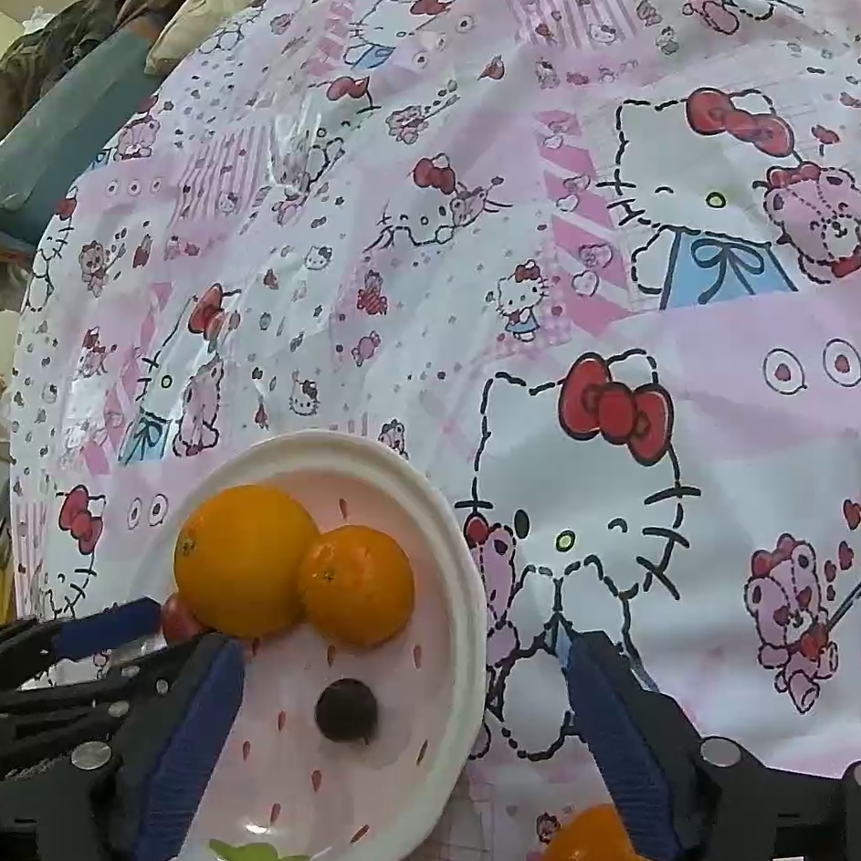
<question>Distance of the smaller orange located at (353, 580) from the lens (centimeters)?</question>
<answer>18.9</answer>
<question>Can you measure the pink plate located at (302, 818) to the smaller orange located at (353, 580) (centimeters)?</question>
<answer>10.1</answer>
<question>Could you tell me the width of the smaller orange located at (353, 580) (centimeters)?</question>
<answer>4.1</answer>
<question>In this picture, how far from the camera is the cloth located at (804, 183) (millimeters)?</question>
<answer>151</answer>
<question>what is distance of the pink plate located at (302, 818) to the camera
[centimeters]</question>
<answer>19.3</answer>
